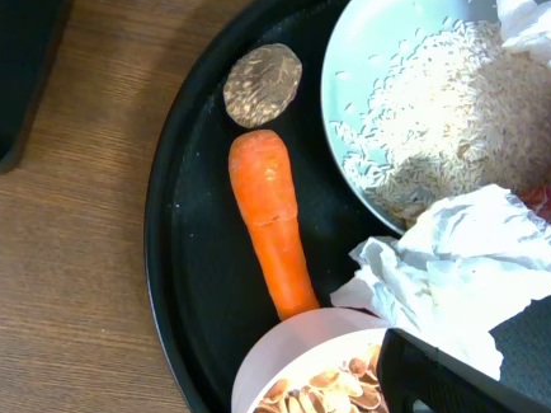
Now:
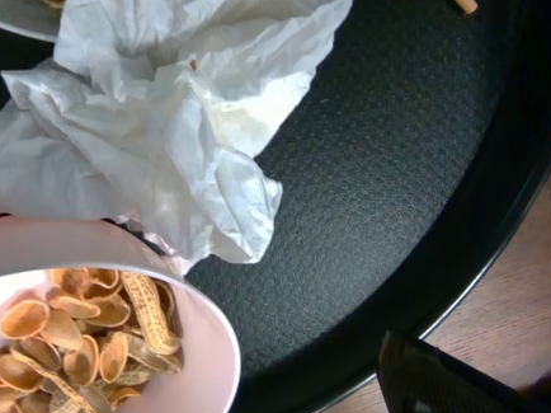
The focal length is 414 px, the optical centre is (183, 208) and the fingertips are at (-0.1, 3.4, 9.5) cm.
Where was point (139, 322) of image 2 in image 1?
[385, 411]
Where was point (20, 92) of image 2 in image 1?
[376, 249]
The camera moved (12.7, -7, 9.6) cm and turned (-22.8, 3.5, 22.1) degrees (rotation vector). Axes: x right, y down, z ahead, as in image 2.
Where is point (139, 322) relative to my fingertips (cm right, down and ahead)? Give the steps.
Match in image 1: (385, 411)
Lens distortion: small
Without the rotation = (385, 411) rotated by (22.8, -3.5, -22.1) degrees = (368, 158)
Disparity in x = 368 - 139 = 229 px
Pixels from centre = 368 - 183 = 185 px
Depth = (focal length * move right - pixels from centre * move ahead) / disparity = (414 * 12.7 - 185 * 9.6) / 229 = (5257.8 - 1776) / 229 = 3481.8 / 229 = 15.2 cm
Right of the camera = (x - centre x) * depth / focal length = (139 - 183) * 15.2 / 414 = -1.6 cm
Down from the camera = (y - centre y) * depth / focal length = (322 - 208) * 15.2 / 414 = 4.2 cm
Offset = (right, down, depth) - fingertips = (-1.6, 4.2, 15.2) - (-0.1, 3.4, 9.5) = (-1.5, 0.8, 5.7) cm
Between the fingers? no
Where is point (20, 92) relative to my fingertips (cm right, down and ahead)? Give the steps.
Match in image 1: (376, 249)
Lens distortion: small
Without the rotation = (376, 249) rotated by (22.8, -3.5, -22.1) degrees = (328, 9)
Disparity in x = 328 - 20 = 308 px
Pixels from centre = 328 - 183 = 145 px
Depth = (focal length * move right - pixels from centre * move ahead) / disparity = (414 * 12.7 - 145 * 9.6) / 308 = (5257.8 - 1392) / 308 = 3865.8 / 308 = 12.6 cm
Right of the camera = (x - centre x) * depth / focal length = (20 - 183) * 12.6 / 414 = -5.0 cm
Down from the camera = (y - centre y) * depth / focal length = (92 - 208) * 12.6 / 414 = -3.5 cm
Offset = (right, down, depth) - fingertips = (-5.0, -3.5, 12.6) - (-0.1, 3.4, 9.5) = (-4.9, -6.9, 3.1) cm
Between the fingers? no
